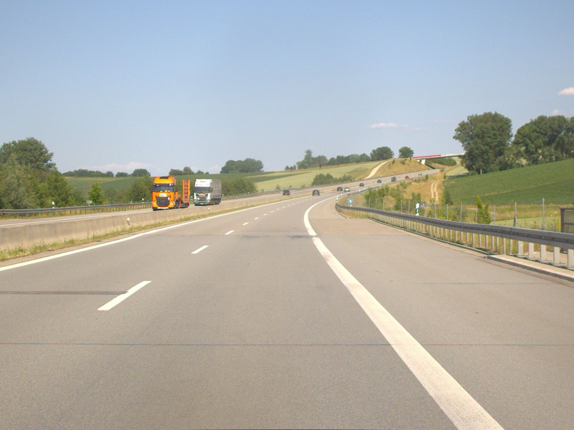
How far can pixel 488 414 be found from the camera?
8781 mm

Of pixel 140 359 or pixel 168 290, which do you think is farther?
pixel 168 290

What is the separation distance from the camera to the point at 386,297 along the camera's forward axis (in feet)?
62.3

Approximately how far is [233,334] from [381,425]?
560 cm

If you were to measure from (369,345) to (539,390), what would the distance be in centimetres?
309

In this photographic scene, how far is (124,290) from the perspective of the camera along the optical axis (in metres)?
19.9

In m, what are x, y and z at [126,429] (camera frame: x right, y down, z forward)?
(-1.07, 1.42, 8.15)

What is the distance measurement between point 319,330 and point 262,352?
86.2 inches

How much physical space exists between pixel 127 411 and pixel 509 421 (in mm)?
2708

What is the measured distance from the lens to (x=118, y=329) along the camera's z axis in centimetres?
1423

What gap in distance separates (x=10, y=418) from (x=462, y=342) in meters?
6.03

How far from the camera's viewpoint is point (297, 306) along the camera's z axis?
57.4ft

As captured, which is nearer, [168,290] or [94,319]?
[94,319]

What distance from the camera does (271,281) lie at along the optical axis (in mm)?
22601

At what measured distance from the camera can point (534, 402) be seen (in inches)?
368

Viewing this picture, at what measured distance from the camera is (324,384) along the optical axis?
1018cm

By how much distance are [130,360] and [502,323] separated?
17.7 feet

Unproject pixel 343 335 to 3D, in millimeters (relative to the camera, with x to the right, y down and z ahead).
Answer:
(637, 1353, 13901)

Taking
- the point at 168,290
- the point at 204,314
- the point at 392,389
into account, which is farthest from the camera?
the point at 168,290

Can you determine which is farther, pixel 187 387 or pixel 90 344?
pixel 90 344

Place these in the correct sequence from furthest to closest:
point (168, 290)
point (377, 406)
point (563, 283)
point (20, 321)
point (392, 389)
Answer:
point (563, 283)
point (168, 290)
point (20, 321)
point (392, 389)
point (377, 406)

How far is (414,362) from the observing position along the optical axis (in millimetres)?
11520

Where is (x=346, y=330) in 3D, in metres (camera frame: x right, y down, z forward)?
(0.68, 1.32, 14.17)
